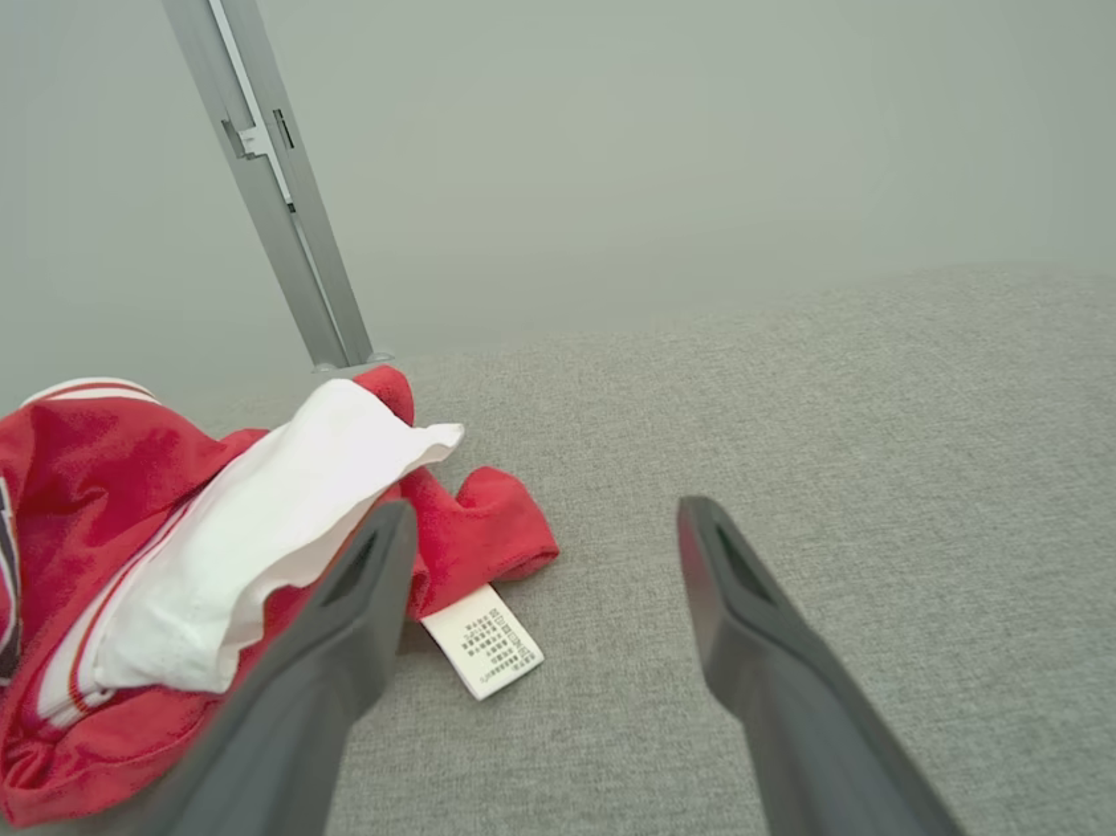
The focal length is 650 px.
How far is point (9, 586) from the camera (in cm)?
18.0
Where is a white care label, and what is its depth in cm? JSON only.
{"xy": [477, 632], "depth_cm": 19.9}
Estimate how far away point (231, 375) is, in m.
0.76
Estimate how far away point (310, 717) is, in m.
0.07
